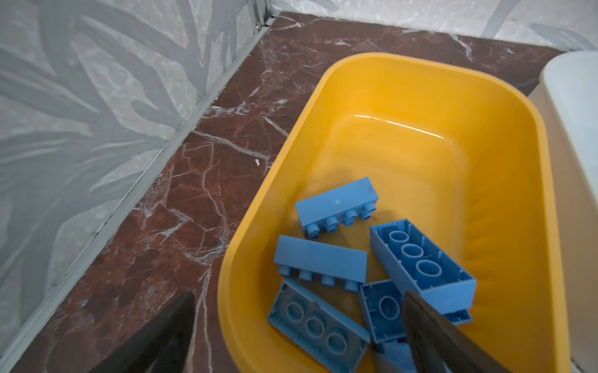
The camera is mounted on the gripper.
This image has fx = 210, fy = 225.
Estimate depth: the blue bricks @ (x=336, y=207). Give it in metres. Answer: 0.163 m.
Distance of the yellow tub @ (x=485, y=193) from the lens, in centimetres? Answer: 17.5 cm.
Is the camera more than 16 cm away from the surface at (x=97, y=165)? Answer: yes
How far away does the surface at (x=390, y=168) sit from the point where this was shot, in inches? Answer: The surface at (x=390, y=168) sits about 8.2 in away.
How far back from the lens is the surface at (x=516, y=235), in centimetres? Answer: Looks like 13.0 cm.
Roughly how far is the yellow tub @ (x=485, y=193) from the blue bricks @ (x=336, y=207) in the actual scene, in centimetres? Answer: Approximately 12.7 cm.
